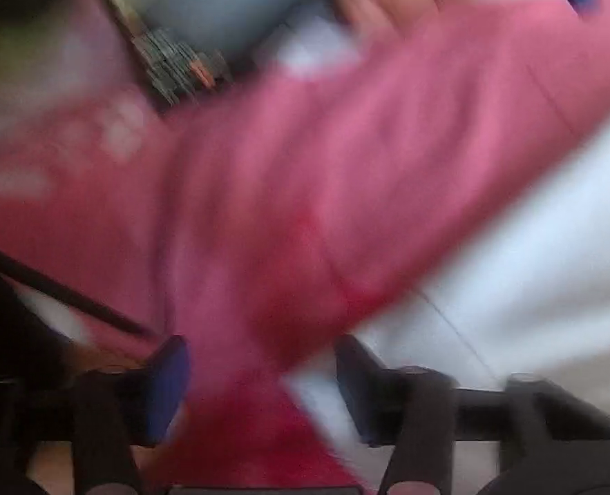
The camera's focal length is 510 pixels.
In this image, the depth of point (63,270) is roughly 21 centimeters.
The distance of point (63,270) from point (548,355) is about 20 centimeters.
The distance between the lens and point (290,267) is 19 centimeters.
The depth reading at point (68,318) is 19 centimeters.
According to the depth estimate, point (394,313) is 17 centimeters from the camera.
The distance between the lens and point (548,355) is 15 centimeters.
